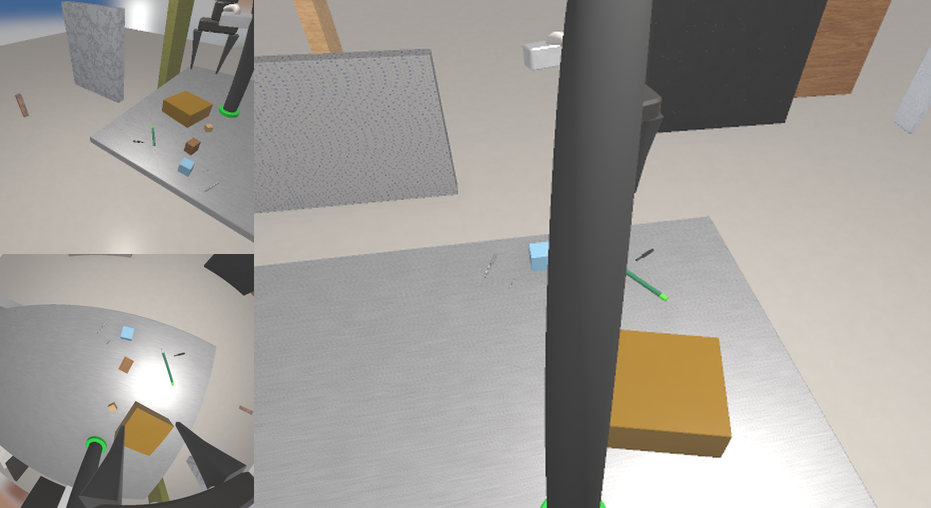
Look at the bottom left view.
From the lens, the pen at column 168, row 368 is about 40.7cm away.
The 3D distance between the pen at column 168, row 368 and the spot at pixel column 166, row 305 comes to 100.4cm.
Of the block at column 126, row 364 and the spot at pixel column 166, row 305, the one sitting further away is the spot at pixel column 166, row 305.
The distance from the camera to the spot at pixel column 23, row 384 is 42.1cm.
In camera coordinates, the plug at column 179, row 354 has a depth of 40.1cm.
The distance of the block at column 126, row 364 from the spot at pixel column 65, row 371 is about 23.3cm.
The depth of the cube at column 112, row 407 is 41.2cm.
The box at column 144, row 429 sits 38.2cm from the camera.
